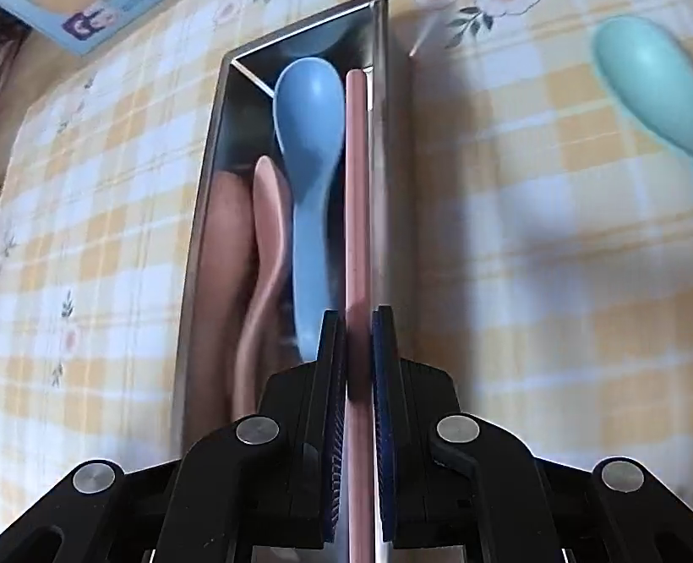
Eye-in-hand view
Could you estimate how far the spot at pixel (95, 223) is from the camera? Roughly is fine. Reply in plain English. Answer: Approximately 14 in.
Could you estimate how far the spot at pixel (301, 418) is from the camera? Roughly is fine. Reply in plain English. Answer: Approximately 4 in.
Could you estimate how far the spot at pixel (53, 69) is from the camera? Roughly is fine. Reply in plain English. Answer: Approximately 23 in.
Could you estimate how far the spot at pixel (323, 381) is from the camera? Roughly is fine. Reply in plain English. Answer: Approximately 4 in.
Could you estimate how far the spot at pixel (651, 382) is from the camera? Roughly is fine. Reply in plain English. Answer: Approximately 6 in.
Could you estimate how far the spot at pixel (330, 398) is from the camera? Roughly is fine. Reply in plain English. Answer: Approximately 4 in.
